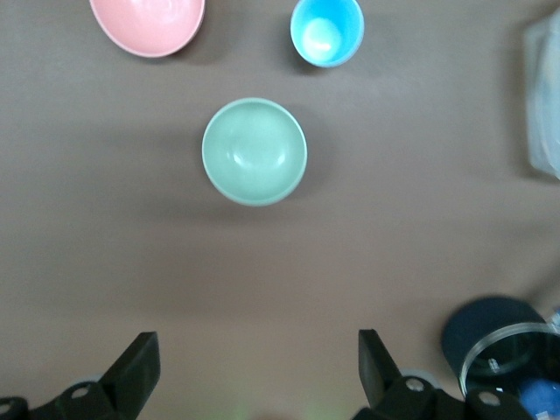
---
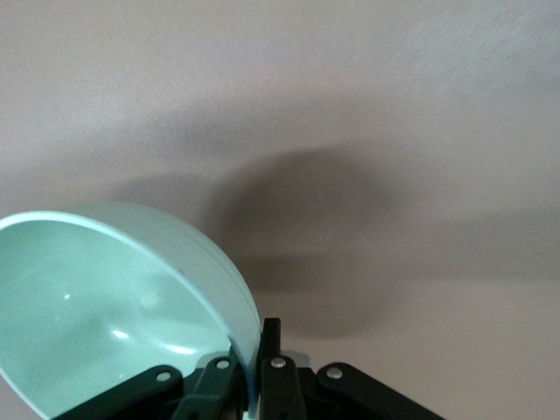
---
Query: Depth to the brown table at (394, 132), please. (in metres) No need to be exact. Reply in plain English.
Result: Roughly 0.19 metres.
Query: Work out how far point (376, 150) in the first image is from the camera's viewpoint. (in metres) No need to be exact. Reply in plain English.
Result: Looks like 0.48 metres.
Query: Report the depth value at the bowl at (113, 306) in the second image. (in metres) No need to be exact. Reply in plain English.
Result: Estimated at 0.19 metres.
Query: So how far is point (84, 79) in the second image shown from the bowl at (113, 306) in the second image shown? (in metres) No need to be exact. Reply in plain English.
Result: Around 0.15 metres.
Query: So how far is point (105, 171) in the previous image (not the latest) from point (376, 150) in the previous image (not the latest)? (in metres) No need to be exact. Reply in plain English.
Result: It comes to 0.40 metres.
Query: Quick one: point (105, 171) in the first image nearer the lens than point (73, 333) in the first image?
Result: yep
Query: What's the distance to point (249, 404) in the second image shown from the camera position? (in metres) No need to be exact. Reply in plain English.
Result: I'd say 0.13 metres.
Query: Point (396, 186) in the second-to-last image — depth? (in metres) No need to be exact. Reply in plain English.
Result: Roughly 0.49 metres.
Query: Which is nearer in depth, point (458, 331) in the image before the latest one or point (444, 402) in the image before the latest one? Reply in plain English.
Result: The nearer one is point (444, 402) in the image before the latest one.
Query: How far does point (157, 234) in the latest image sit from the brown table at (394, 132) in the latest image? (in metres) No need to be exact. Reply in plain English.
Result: Approximately 0.14 metres.
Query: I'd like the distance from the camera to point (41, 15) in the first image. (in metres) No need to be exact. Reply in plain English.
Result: It's about 0.44 metres away.
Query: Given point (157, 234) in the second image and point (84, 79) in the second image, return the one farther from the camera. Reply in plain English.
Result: Point (84, 79) in the second image sits farther back.
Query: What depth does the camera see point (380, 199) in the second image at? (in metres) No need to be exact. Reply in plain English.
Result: Approximately 0.20 metres.
